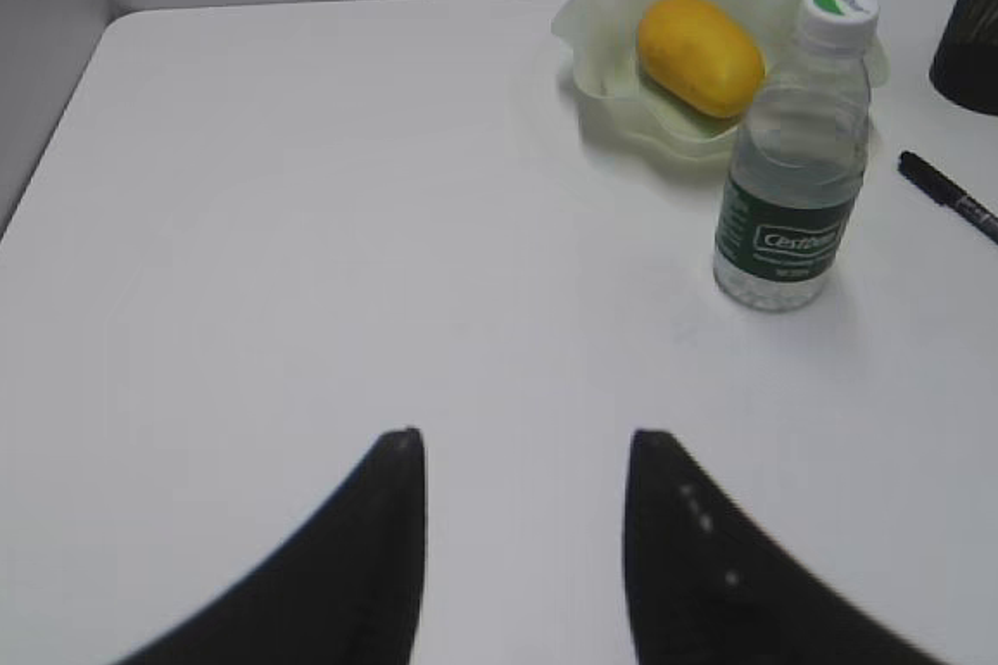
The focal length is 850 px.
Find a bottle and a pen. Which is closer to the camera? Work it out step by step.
Bottle: at (798, 166), depth ~ 38.8 cm
Pen: at (915, 170), depth ~ 52.5 cm
Comparison: 38.8 < 52.5
Closer: bottle
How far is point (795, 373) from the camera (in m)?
0.426
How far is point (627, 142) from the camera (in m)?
0.560
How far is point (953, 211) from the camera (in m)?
0.508
